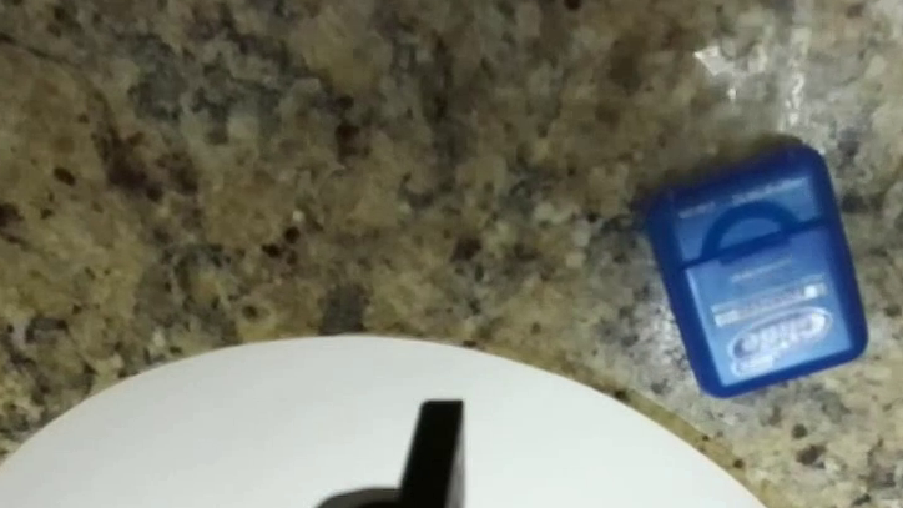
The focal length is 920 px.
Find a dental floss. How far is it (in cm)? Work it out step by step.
Position in the image: (763, 271)
Opposite edges: (725, 166), (796, 379)
Size in the image = sqrt((796 - 725)**2 + (379 - 166)**2) = 225 px
Real size ~ 5.1 cm
Distance from the camera = focal length * real size / size in the image = 920 * 5.1 / 225 = 20.9 cm
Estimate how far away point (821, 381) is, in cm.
22.4
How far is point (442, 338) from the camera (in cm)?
22.6
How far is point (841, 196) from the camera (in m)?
0.208
